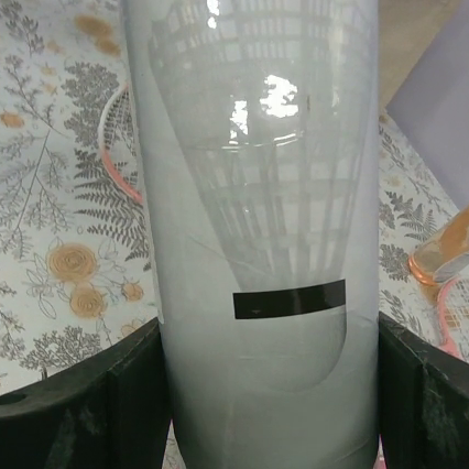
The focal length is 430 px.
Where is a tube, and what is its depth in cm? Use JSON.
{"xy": [262, 218], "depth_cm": 8.9}
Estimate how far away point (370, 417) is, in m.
0.114
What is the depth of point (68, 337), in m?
0.342
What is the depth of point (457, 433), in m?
0.074
